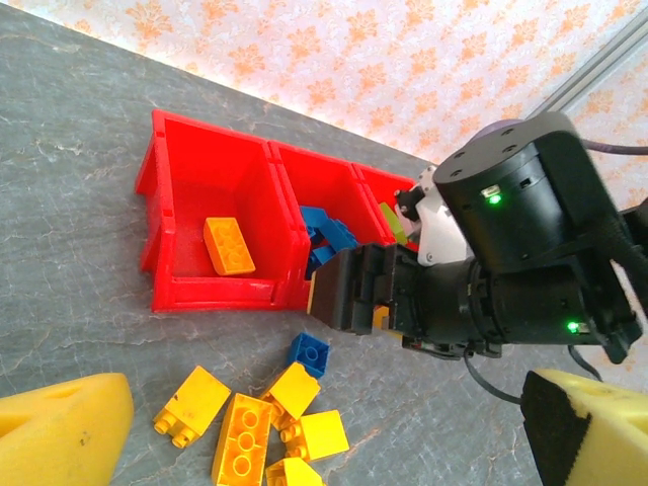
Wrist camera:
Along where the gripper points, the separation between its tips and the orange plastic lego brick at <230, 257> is 265 mm.
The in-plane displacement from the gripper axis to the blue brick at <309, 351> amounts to 14 mm left and 180 mm down.
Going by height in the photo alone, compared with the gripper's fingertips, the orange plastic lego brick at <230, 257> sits higher.
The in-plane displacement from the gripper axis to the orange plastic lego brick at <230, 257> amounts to 90 mm left and 105 mm down.
